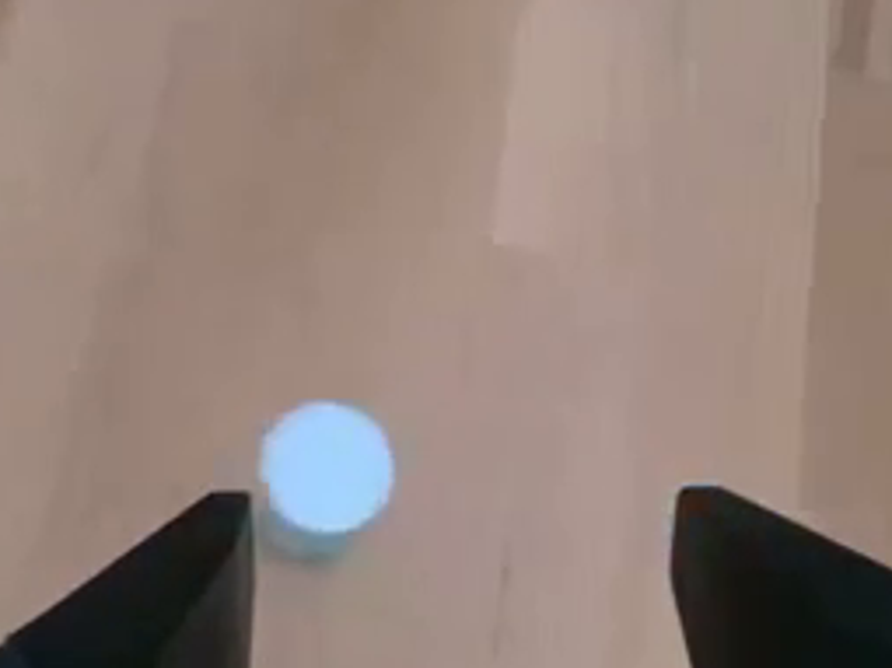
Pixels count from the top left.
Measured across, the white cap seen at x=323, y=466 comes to 0.027 m.
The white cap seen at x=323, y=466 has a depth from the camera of 0.227 m.
